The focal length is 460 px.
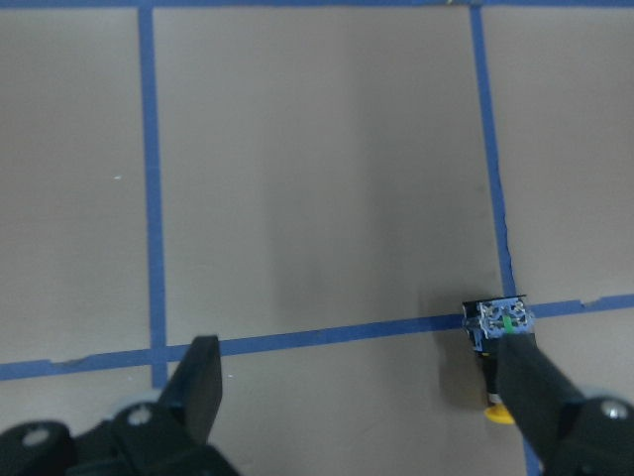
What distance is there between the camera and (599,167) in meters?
0.353

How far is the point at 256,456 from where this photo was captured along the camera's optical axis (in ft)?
0.958

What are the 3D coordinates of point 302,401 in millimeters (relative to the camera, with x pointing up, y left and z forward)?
(-107, 15, 300)

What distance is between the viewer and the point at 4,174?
29.5 cm

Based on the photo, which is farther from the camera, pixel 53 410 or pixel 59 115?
pixel 59 115

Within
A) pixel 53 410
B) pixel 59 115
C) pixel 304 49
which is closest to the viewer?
pixel 53 410

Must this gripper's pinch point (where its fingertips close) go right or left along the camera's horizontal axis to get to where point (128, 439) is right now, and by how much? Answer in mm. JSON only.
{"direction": "left", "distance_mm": 51}

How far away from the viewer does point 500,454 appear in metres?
0.312

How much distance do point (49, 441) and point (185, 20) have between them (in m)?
0.304

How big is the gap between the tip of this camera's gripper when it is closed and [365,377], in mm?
159

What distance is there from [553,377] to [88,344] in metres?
0.269

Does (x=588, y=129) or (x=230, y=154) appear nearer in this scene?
(x=230, y=154)

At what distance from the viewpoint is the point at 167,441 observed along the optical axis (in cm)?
9.2

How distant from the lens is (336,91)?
1.090ft

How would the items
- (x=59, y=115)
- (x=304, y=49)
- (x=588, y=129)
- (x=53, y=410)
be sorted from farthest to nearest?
(x=588, y=129) → (x=304, y=49) → (x=59, y=115) → (x=53, y=410)

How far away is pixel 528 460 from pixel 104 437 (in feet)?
0.997

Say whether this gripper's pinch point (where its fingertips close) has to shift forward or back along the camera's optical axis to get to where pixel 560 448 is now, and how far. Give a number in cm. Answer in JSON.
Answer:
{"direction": "back", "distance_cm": 7.6}

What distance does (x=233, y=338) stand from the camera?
300 millimetres

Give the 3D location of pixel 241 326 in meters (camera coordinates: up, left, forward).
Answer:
(-0.059, 0.055, 0.302)

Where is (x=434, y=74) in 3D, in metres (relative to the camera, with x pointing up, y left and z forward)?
(0.120, -0.081, 0.344)

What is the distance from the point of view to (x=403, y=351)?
1.029 feet

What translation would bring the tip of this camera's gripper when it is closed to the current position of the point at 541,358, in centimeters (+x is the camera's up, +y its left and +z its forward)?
(0.5, -4.9, -3.0)

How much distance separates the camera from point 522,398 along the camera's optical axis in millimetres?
124

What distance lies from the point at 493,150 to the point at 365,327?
0.162 metres

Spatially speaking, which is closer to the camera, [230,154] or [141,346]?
[141,346]

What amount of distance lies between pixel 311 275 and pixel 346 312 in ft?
0.113

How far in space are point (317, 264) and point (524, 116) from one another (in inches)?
7.62
